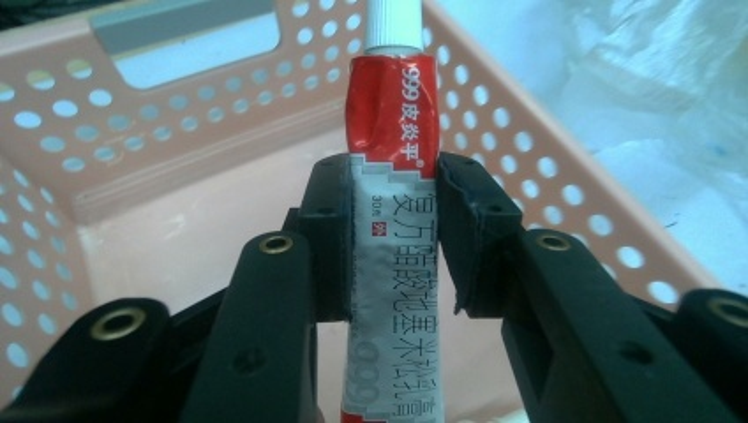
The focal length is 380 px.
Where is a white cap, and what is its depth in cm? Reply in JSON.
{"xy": [397, 36], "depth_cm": 8.8}
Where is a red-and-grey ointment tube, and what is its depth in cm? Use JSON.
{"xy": [394, 374], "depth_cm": 9.6}
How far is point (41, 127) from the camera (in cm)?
17.6
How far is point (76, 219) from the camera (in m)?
0.20
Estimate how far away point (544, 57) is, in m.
0.29
